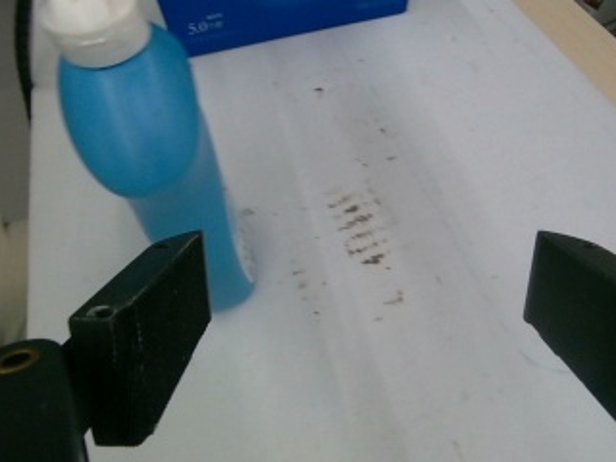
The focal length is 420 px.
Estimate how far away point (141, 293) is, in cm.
7.1
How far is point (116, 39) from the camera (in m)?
0.14
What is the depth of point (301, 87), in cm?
39.2
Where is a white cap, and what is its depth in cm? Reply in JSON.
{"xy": [99, 29], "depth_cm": 13.7}
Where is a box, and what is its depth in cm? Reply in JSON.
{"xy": [214, 24], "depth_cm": 39.3}
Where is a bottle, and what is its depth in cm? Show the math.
Location: (131, 112)
Opposite edges: (90, 169), (207, 132)
Span in the image = sqrt((207 - 90)**2 + (169 - 132)**2) = 123 px
True span ~ 4.6 cm
Distance from the camera = focal length * true span / span in the image = 420 * 4.6 / 123 = 15.7 cm
